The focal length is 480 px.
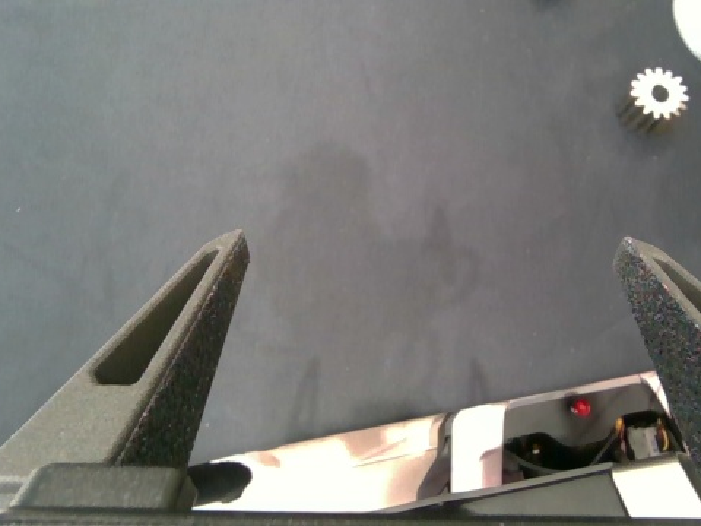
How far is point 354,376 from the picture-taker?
1.032 feet

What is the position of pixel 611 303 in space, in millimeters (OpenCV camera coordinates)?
(184, 28, 318)

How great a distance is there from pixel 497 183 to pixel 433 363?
5.48 inches

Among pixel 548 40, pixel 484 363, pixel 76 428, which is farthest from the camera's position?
pixel 548 40

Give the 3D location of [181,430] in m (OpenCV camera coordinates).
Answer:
(-0.030, 0.030, 0.088)

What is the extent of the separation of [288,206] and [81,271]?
5.74 inches

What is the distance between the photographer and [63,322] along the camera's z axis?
329mm

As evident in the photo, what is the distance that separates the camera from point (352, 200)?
1.124 ft

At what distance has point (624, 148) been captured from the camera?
1.127 feet

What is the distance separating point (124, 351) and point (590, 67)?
397mm

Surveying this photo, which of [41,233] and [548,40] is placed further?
[548,40]

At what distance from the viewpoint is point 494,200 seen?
1.110ft

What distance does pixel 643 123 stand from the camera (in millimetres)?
338

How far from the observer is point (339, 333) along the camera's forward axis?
32.1cm

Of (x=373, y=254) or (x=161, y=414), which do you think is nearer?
(x=161, y=414)

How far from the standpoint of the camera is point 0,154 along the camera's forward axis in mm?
360

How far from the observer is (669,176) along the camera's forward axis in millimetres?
337

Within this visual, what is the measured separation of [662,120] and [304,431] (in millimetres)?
336

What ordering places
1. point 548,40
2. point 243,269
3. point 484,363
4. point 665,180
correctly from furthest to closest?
point 548,40
point 665,180
point 484,363
point 243,269

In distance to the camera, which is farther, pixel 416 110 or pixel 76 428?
pixel 416 110

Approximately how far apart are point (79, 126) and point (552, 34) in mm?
370

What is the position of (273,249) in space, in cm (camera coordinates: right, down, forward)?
(-5.2, -1.0, 33.6)

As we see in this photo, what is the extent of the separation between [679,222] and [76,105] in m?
0.455
